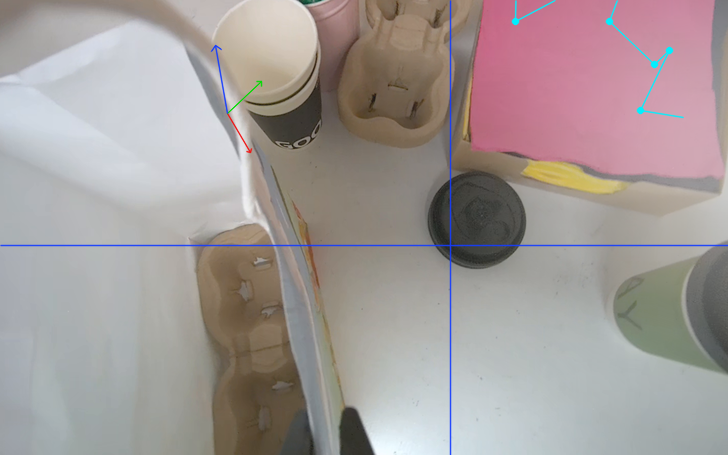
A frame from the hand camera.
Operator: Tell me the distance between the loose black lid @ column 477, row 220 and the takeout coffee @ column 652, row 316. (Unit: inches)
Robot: 5.5 inches
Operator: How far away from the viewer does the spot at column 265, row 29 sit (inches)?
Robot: 11.0 inches
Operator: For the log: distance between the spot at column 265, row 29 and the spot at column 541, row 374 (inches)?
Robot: 14.6 inches
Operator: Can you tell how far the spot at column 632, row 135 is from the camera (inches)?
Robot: 12.9 inches
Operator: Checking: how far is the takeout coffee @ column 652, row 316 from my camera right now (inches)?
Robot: 11.1 inches
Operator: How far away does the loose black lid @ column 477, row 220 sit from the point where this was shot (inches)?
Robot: 13.2 inches
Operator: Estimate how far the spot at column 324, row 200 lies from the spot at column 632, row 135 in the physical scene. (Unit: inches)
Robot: 11.1 inches
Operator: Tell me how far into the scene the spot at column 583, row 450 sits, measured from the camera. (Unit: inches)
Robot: 12.5 inches
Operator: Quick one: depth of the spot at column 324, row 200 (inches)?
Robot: 14.5 inches
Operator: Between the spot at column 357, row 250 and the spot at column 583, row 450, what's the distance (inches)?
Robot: 10.0 inches
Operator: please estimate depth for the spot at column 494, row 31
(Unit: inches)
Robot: 13.6 inches
